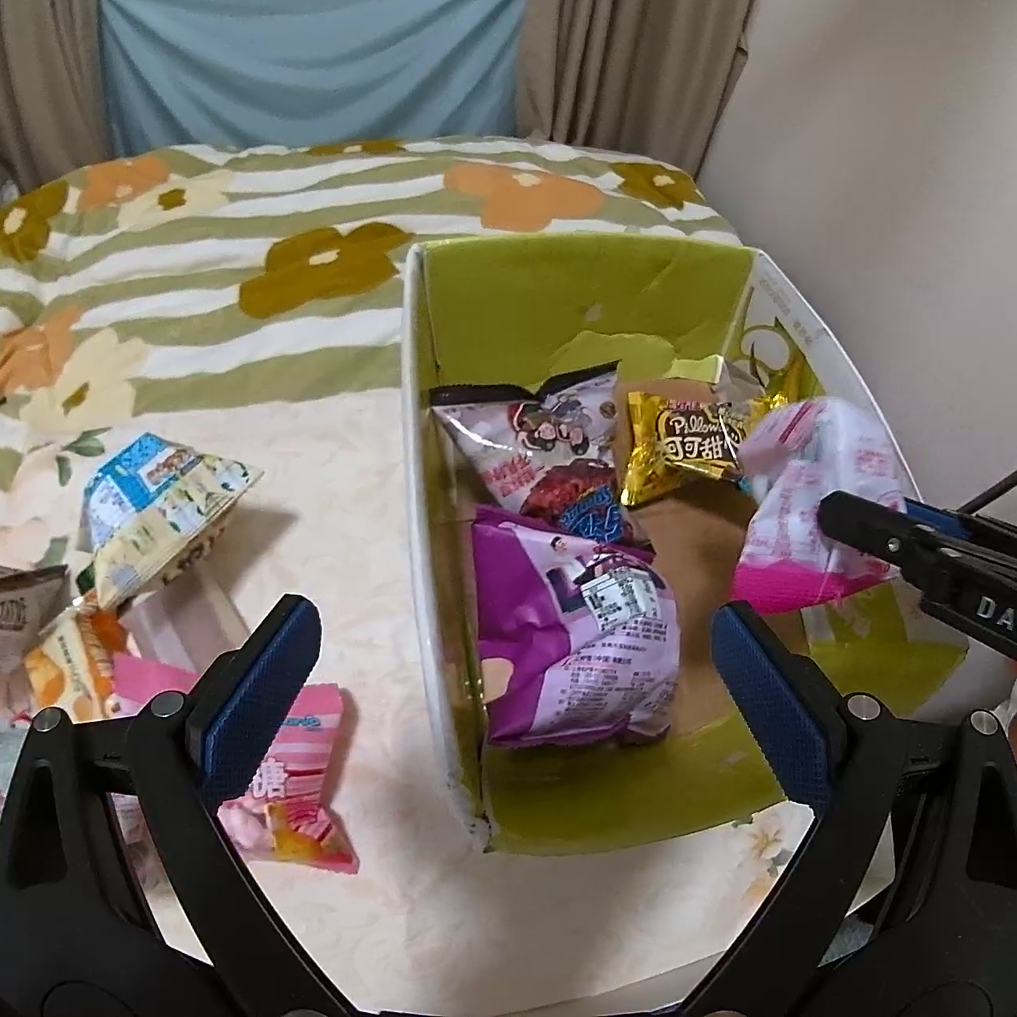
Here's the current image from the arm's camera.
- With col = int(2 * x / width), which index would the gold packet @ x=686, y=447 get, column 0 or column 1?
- Column 1.
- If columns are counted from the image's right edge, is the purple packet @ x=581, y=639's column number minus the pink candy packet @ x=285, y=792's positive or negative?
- Negative.
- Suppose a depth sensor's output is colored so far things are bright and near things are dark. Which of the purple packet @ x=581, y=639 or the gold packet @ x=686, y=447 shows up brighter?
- The gold packet.
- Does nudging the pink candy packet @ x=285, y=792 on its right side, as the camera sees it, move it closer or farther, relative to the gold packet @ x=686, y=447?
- Farther.
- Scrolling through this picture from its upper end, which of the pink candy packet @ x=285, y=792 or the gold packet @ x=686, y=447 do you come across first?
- The gold packet.
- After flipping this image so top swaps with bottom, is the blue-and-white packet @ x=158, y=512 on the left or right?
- Left.
